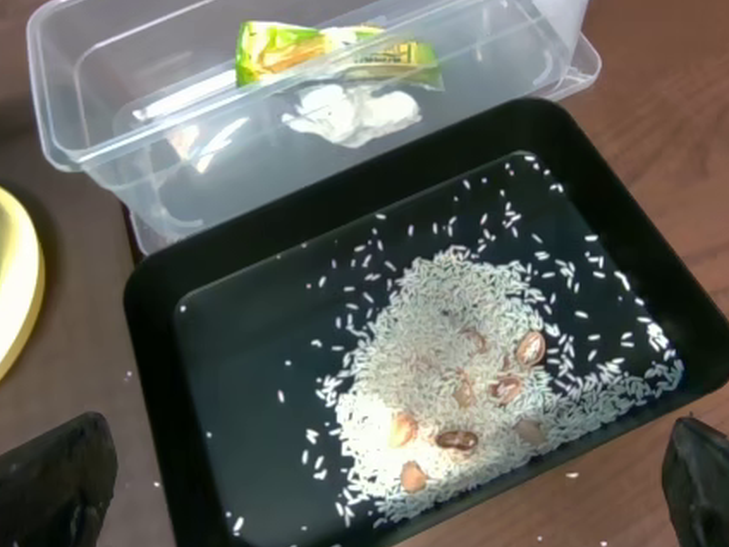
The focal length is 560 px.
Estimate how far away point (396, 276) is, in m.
0.323
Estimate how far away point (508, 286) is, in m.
0.312
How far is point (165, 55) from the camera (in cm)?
36.2
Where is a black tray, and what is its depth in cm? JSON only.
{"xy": [227, 305], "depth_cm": 32.9}
